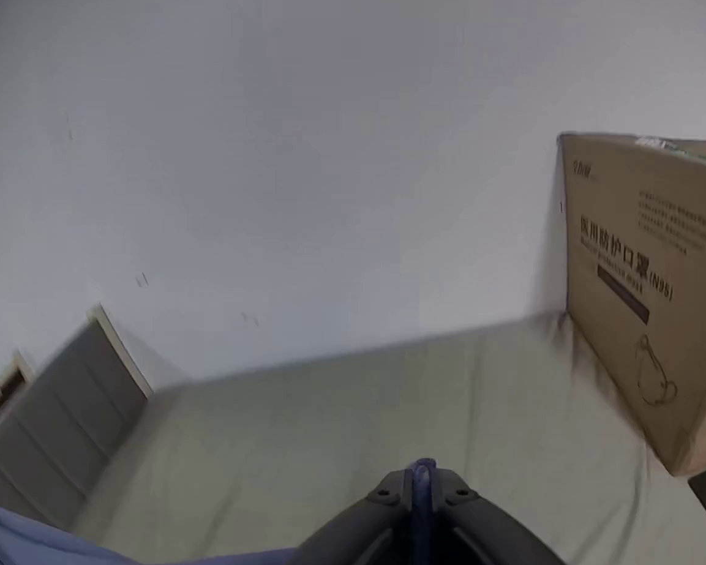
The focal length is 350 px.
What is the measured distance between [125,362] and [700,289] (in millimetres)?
1579

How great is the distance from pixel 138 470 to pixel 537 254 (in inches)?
49.02

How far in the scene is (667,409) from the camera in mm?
360

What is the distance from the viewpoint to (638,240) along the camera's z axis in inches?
17.03

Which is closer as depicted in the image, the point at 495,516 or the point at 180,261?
the point at 495,516

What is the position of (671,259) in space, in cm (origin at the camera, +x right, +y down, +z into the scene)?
(43.7, -5.0, 34.6)

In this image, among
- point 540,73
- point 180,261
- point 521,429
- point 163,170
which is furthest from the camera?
point 180,261

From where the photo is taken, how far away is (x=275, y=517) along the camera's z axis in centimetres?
55.2

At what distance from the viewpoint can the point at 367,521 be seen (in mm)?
72

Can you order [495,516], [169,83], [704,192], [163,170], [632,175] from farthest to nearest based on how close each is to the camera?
1. [163,170]
2. [169,83]
3. [632,175]
4. [704,192]
5. [495,516]

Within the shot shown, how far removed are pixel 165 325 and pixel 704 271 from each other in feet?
4.365

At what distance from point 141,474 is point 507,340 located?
3.486 feet

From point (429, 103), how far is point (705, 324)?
69.0 cm

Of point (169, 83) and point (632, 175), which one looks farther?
point (169, 83)

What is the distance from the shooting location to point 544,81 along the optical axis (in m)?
0.648

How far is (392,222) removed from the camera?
33.56 inches

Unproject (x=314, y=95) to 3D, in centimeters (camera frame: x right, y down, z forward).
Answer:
(-10.4, -43.4, 74.8)

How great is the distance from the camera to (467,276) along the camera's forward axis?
0.881m

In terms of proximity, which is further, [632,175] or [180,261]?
[180,261]

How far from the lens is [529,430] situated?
22.19 inches

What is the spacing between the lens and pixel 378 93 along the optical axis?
0.729 meters

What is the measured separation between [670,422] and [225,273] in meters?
1.079

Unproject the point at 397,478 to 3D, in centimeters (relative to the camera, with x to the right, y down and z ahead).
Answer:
(1.2, 6.0, 9.5)
